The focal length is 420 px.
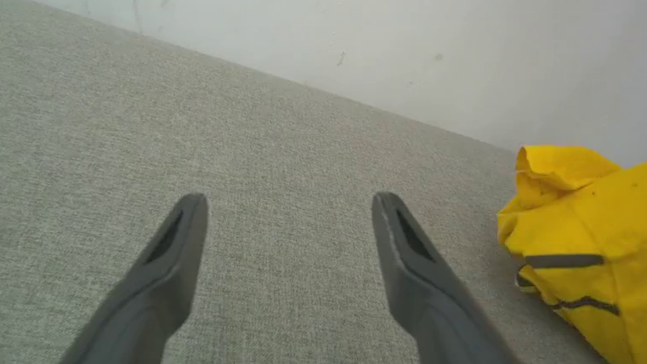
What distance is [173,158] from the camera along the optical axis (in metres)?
0.240

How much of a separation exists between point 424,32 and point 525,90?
7.31 inches

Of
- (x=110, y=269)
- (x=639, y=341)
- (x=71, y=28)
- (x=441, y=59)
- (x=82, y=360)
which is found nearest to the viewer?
(x=82, y=360)

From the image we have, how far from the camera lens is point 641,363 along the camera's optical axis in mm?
228

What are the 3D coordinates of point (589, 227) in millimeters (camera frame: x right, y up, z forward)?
(139, -24, 229)

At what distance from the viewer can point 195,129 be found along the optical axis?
27.0cm

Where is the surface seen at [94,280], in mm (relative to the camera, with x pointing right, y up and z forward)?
(-93, -40, 171)

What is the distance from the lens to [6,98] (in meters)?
0.228

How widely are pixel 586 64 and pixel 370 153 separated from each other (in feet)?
1.449

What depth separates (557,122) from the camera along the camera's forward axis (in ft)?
2.154

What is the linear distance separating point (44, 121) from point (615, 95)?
28.46 inches

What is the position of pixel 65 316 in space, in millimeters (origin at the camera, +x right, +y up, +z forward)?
(-96, -50, 158)

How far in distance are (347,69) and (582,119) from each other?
379 millimetres

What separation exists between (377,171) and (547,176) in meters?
0.113

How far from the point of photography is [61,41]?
304 mm

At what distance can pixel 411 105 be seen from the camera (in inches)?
24.17

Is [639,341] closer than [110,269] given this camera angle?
No

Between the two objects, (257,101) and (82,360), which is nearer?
(82,360)

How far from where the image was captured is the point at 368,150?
33.9 cm

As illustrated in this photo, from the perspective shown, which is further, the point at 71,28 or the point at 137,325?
the point at 71,28

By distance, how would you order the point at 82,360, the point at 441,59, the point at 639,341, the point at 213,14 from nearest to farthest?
the point at 82,360, the point at 639,341, the point at 213,14, the point at 441,59

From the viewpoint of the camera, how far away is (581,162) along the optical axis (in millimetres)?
245

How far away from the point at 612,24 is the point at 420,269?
640mm
